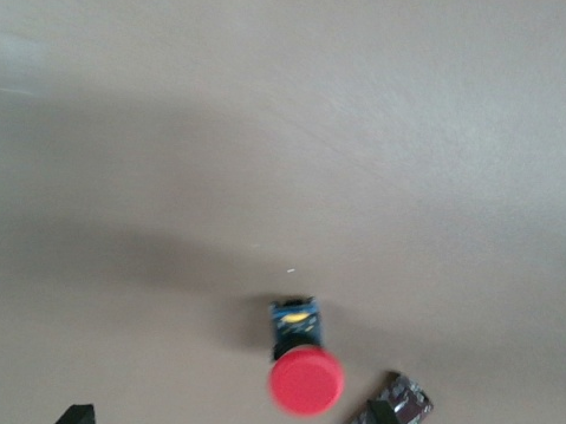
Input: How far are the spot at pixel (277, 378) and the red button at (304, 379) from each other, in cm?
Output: It comes to 1.4 cm.
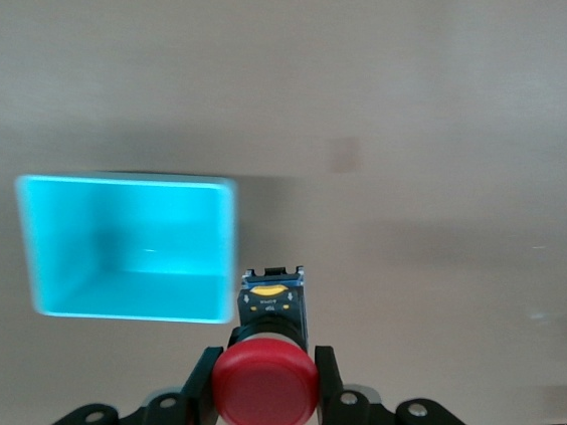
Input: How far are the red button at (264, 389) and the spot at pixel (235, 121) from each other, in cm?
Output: It comes to 24.5 cm.
